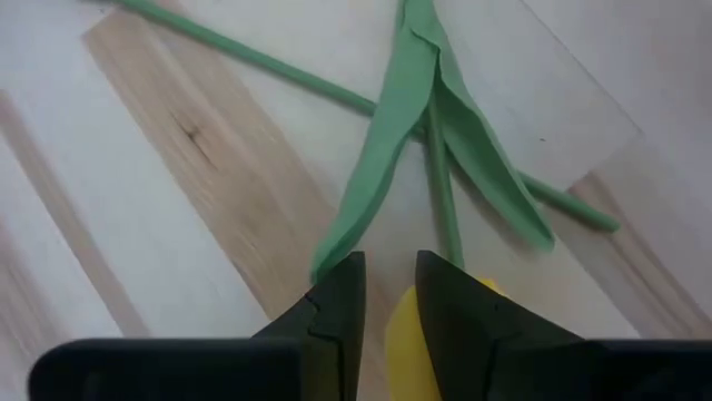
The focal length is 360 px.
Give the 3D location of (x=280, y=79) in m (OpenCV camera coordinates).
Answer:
(-0.026, -0.043, 0.126)

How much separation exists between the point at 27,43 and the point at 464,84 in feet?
0.527

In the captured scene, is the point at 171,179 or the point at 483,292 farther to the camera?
the point at 171,179

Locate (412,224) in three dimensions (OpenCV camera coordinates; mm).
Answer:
(18, 7, 117)

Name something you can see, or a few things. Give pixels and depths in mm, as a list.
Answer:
- yellow flower (403, 333): 100 mm

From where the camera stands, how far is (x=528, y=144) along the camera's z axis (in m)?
0.117

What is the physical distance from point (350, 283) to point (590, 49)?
11.1 centimetres

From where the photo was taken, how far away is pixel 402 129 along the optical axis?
0.367 feet

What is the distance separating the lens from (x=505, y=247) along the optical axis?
0.374 feet

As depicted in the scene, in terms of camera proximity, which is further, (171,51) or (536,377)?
(171,51)

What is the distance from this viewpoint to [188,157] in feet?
0.410

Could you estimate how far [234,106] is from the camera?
12.6 centimetres

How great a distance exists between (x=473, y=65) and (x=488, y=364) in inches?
3.80

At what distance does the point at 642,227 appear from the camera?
11.2cm

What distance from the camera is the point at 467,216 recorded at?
11.6 cm

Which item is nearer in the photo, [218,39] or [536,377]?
[536,377]

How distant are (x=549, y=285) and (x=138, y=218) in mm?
137

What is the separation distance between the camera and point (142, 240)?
0.403ft
